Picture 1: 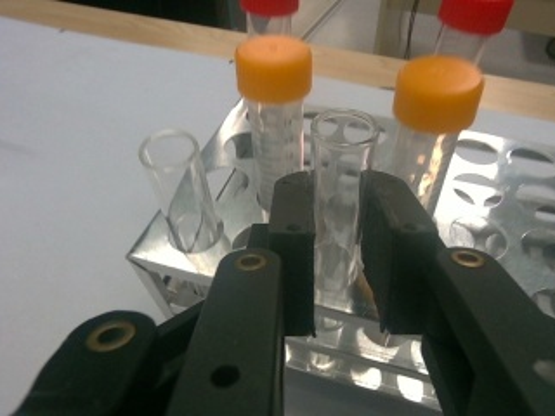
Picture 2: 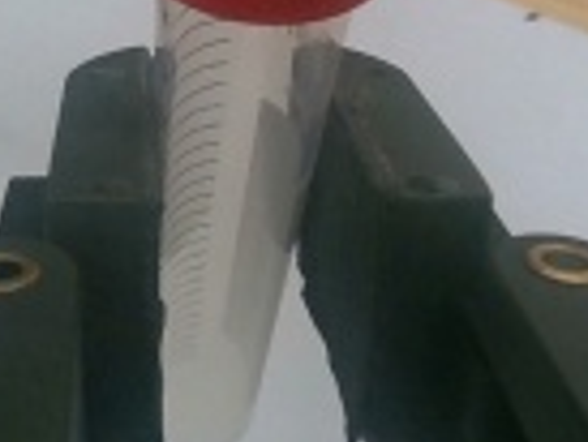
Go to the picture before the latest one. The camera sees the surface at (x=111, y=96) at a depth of 32.8 cm.
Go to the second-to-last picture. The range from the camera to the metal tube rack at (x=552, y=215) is 12.7 cm.
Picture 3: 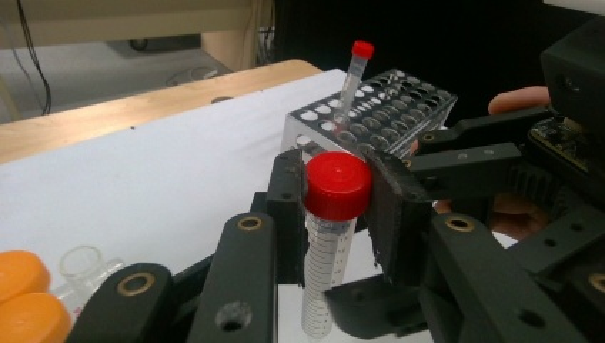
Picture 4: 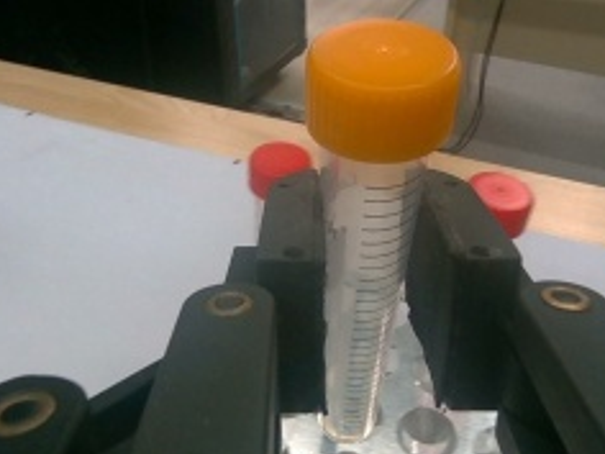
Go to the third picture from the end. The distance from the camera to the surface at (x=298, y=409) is 25.2 cm.
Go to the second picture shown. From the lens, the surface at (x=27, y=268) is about 6.9 cm away.
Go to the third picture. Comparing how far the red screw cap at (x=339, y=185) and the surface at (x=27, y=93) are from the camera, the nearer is the red screw cap at (x=339, y=185).
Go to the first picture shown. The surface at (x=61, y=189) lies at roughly 25.5 cm from the camera.
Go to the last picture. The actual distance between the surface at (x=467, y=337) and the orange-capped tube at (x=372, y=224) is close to 2.1 cm.
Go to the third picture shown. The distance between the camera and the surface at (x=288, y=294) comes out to 24.6 cm.
